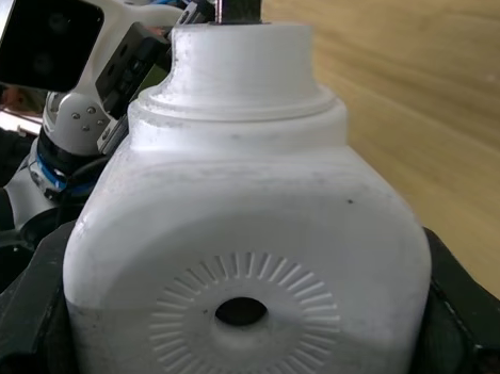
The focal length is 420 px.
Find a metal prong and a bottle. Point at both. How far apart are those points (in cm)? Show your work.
Metal prong: at (231, 7), depth ≈ 6.9 cm
Bottle: at (246, 269), depth ≈ 6.3 cm
Difference across the image ≈ 4.2 cm
Depth difference = 6.9 − 6.3 = 0.6 cm
Total distance = √(difference across the image² + depth difference²) = √(4.2² + 0.6²) = 4.2 cm
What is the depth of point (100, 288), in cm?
6.2
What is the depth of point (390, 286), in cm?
6.2
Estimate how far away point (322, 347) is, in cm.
6.7
